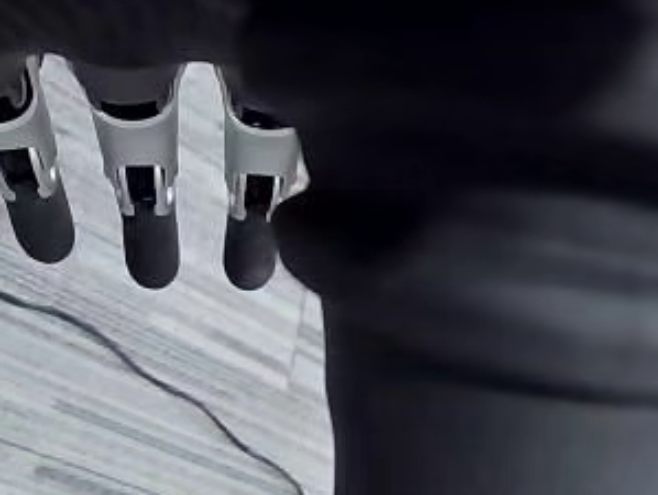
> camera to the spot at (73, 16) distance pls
80 millimetres
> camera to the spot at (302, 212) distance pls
66 millimetres
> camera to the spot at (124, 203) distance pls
178 millimetres
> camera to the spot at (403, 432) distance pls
58 millimetres
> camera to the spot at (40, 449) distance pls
601 millimetres
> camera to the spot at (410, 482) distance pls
59 millimetres
